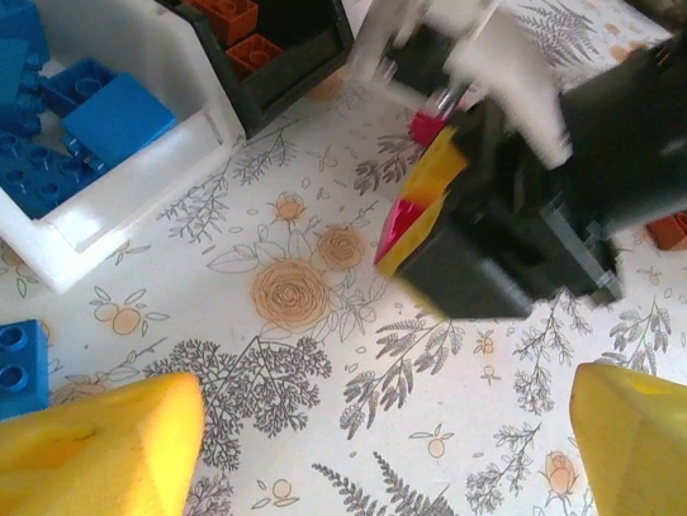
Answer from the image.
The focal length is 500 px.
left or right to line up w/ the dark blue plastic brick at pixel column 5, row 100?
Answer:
left
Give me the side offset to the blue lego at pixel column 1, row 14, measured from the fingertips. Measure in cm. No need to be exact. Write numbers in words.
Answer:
twenty centimetres left
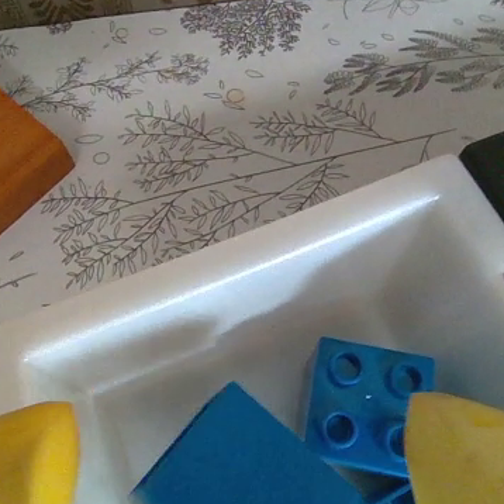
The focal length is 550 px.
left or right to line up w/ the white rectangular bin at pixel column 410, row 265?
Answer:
right
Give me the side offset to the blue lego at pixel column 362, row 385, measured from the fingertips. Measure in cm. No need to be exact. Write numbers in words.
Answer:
three centimetres right
